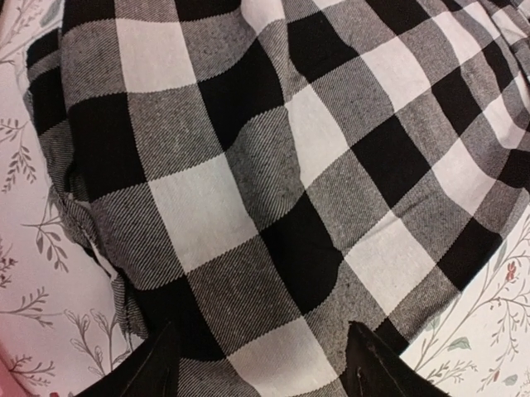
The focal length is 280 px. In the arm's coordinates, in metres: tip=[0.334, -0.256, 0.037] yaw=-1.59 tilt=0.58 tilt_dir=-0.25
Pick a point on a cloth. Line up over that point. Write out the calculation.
Cloth: at (245, 150)
Spot straight below the gripper: (258, 324)
Offset right in the image ≈ -0.005 m
Offset up in the image ≈ 0.073 m
Image right, in the arm's axes = (cos(yaw), sin(yaw)) = (cos(-1.59), sin(-1.59)) = (-0.019, -1.000)
Image up, in the arm's axes = (-sin(yaw), cos(yaw)) = (1.000, -0.019)
Move = offset right · image right + offset up · image up = -0.005 · (-0.019, -1.000) + 0.073 · (1.000, -0.019) = (0.073, 0.004) m
Goal = tip + move = (0.334, -0.256) + (0.073, 0.004) = (0.407, -0.252) m
Distance to move = √(0.073² + 0.004²) = 0.073 m
Lined up to begin with (within 0.02 m)? 0.073 ≥ 0.02, so no
